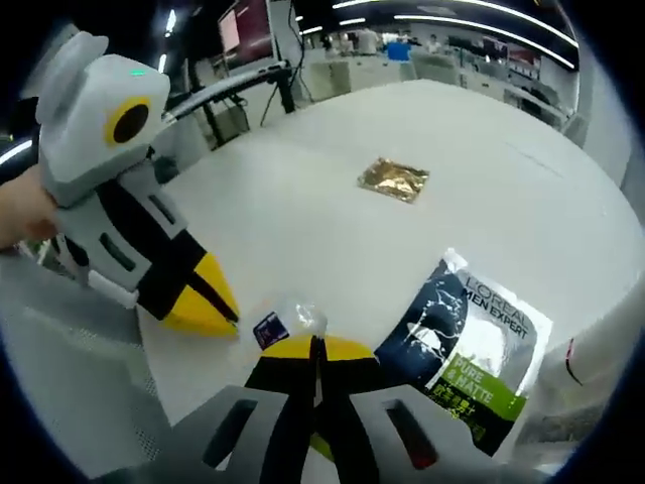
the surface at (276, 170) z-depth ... 26.7 centimetres
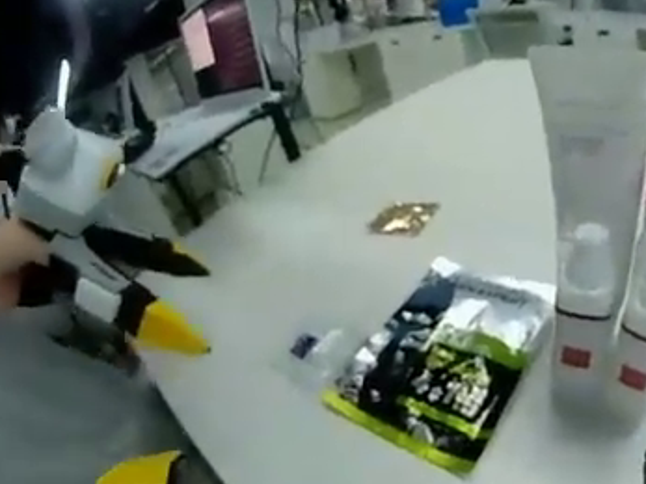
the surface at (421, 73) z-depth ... 262.7 centimetres
